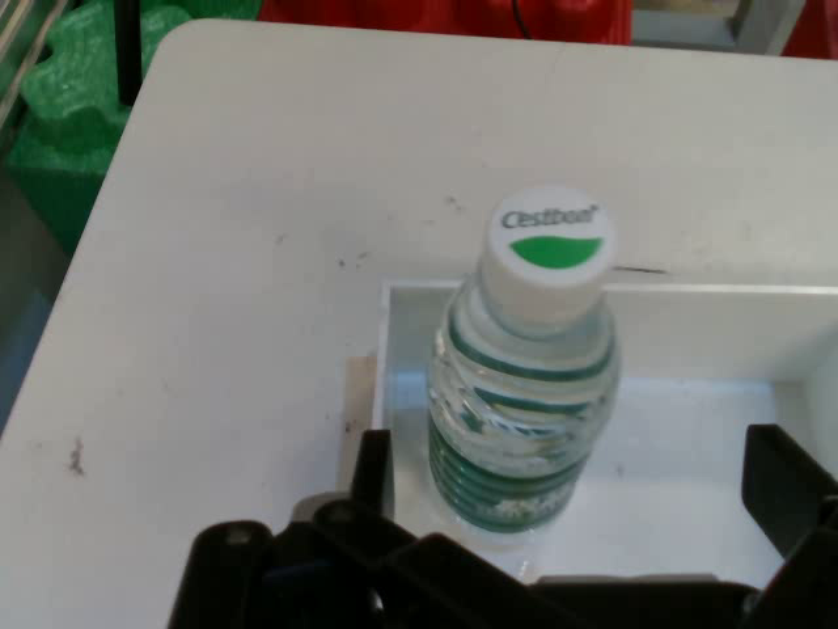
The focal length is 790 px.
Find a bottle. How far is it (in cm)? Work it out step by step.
Location: (525, 363)
Endpoints: (431, 359), (618, 359)
Apparent size = 618 - 431 = 187 px
Actual size ≈ 5.6 cm
Depth = focal length · actual size / apparent size = 790 · 5.6 / 187 = 23.7 cm
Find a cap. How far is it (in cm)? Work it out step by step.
Location: (547, 249)
Endpoints: (530, 322), (564, 188)
Apparent size = √((564 - 530)² + (322 - 188)²) = 138 px
Actual size ≈ 3.4 cm
Depth = focal length · actual size / apparent size = 790 · 3.4 / 138 = 19.5 cm
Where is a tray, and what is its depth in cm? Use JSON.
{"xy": [720, 359], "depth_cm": 35.6}
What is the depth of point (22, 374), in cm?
75.3
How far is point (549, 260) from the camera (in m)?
0.187
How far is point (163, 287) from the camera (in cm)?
41.2
